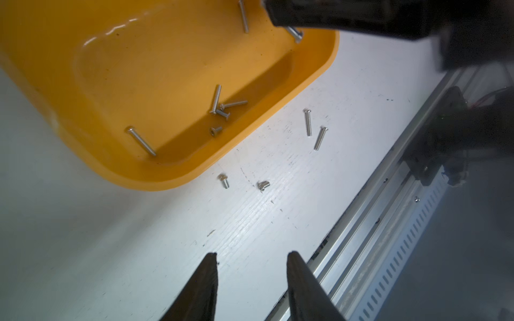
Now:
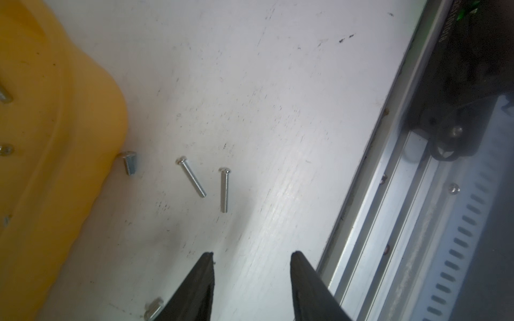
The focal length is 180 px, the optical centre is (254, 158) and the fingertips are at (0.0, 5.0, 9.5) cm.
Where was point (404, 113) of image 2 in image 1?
[402, 152]
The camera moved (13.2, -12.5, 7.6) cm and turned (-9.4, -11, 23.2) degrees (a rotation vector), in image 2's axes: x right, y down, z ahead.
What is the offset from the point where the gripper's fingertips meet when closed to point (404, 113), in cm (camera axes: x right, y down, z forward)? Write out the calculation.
In image 1: (402, 152)
Lens distortion: small
With the camera's turn undone = (402, 152) rotated by (9.4, 11, -23.2) degrees = (456, 36)
Shift in y = 36 - 113 = -77 px
Pixels from centre = 36 - 158 = -122 px
Depth = (focal length * move down - pixels from centre * move ahead) / shift = (180 * (-12.5) - (-122) * 7.6) / (-77) = (-2250 - (-927.2)) / (-77) = -1322.8 / (-77) = 17.2 cm
Right of the camera: about 14.4 cm
Down from the camera: about -4.0 cm
From the fingertips = (right, down, depth) - fingertips = (14.4, -4.0, 17.2) - (0.0, 5.0, 9.5) = (14.4, -9.0, 7.7) cm
Between the fingers? no
